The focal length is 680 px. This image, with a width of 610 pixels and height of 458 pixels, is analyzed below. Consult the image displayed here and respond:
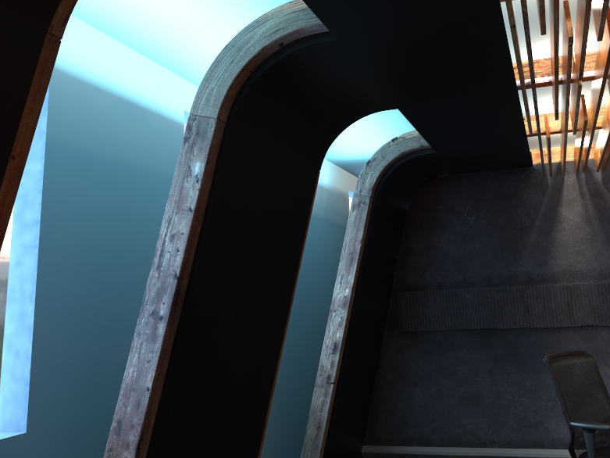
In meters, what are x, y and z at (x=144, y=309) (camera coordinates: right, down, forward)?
(-0.83, 0.41, 3.72)

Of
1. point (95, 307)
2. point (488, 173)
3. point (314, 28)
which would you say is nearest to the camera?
point (314, 28)

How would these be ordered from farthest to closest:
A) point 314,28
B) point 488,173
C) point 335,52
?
point 488,173, point 335,52, point 314,28

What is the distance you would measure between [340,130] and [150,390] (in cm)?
236

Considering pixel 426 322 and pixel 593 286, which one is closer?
pixel 593 286

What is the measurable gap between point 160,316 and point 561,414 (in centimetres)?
542

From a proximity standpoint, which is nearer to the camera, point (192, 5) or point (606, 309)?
point (192, 5)

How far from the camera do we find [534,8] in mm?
4528

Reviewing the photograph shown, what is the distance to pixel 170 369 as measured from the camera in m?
3.76

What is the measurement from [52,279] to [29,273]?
15 cm

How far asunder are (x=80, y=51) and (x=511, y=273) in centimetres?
537

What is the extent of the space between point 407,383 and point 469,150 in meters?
2.95

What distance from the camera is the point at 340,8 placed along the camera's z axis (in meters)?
3.20

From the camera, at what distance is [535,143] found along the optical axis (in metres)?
8.91

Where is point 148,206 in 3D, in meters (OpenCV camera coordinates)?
(-1.17, -0.17, 5.19)

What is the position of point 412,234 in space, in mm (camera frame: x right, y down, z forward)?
(1286, 55, 8267)

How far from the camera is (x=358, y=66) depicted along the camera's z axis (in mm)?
4056

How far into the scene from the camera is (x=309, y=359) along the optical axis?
27.2ft

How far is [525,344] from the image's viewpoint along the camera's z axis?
305 inches

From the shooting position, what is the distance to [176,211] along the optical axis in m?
3.71

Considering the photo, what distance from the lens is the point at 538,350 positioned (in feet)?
25.3

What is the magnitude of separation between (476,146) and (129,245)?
3370 mm
